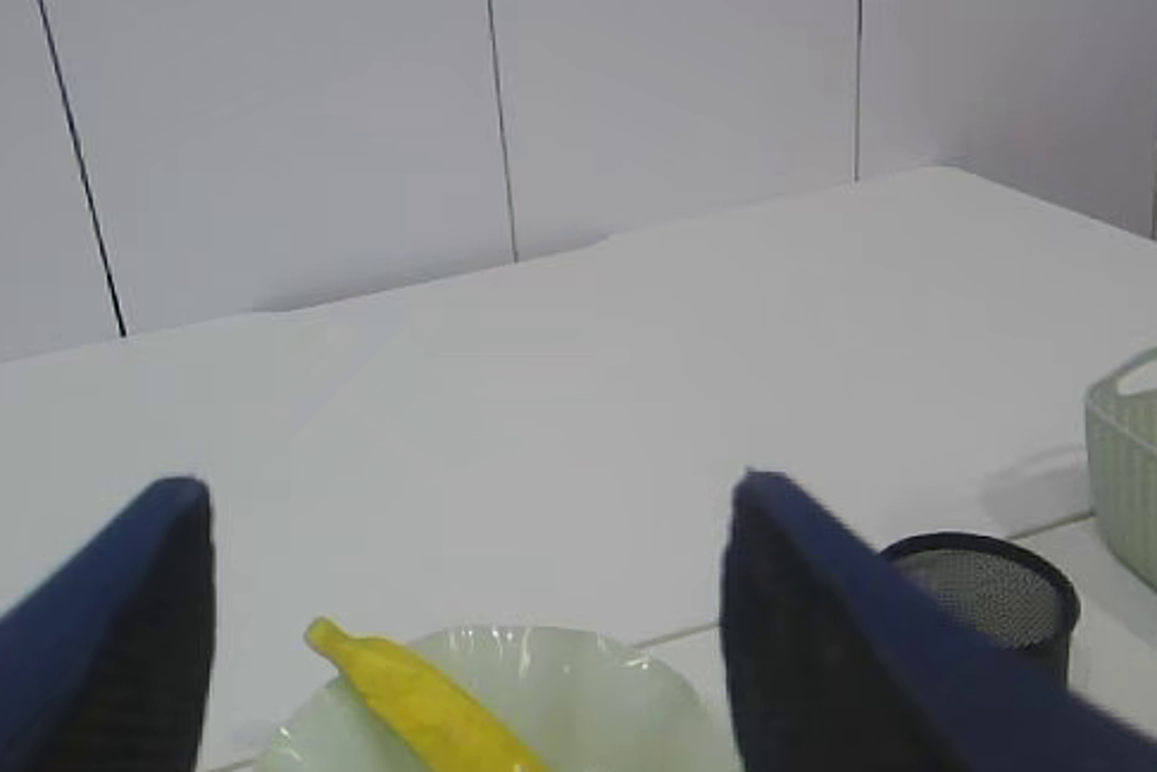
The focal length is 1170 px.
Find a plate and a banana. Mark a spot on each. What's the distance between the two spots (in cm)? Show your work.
Plate: pixel (624, 730), depth ≈ 54.7 cm
Banana: pixel (486, 770), depth ≈ 52.4 cm
Difference across the image ≈ 6.5 cm
Depth difference = 54.7 − 52.4 = 2.3 cm
Distance = √(difference across the image² + depth difference²) = √(6.5² + 2.3²) = 6.9 cm
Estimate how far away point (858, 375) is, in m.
0.882
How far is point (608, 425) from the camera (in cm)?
85.6
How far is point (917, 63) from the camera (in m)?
1.233
